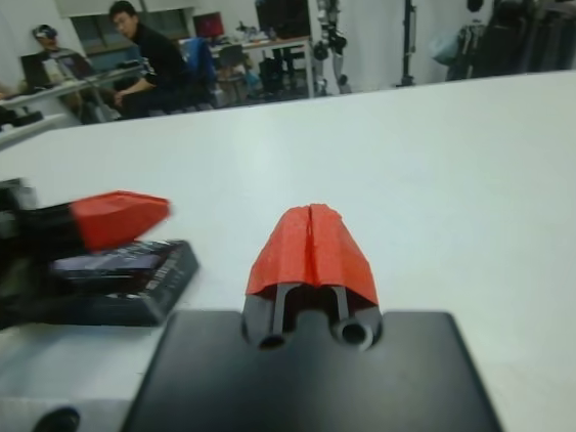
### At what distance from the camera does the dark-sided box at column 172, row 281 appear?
Approximately 18.3 cm

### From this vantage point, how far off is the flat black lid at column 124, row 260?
Approximately 19.7 cm

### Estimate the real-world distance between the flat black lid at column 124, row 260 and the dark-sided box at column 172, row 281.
Approximately 3.9 cm

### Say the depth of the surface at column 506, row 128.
Approximately 36.8 cm

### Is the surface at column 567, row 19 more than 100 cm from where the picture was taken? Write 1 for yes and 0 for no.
1

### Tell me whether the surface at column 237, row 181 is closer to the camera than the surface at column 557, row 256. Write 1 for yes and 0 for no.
0

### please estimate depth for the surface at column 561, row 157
Approximately 27.5 cm

